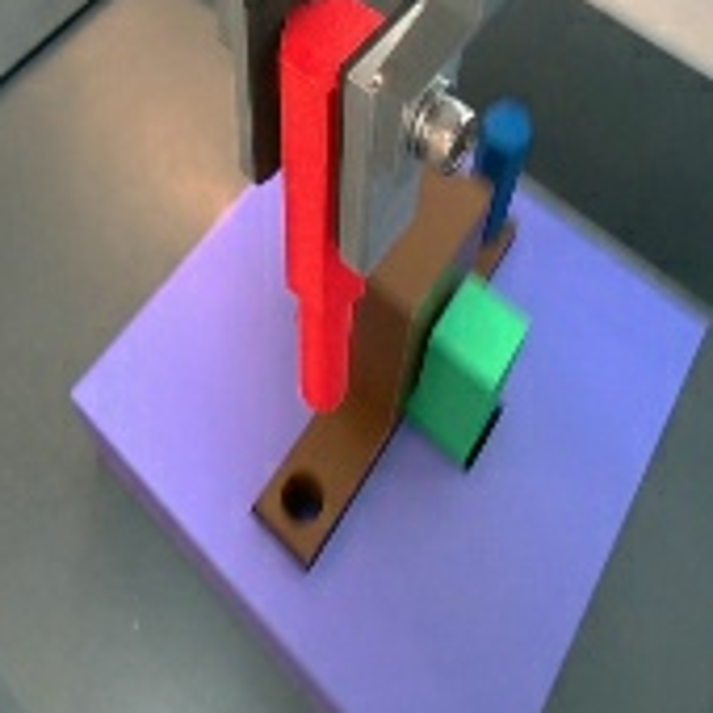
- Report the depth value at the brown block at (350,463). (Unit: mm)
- The depth is 295 millimeters.
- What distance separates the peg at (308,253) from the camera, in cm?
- Somewhere near 15.7 centimeters.
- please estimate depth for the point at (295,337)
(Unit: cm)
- About 33.0 centimeters.
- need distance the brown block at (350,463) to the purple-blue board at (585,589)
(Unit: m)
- Roughly 0.108 meters in a straight line.
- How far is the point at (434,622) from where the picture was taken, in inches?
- Roughly 11.1 inches.
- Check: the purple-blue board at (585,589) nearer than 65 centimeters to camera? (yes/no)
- yes
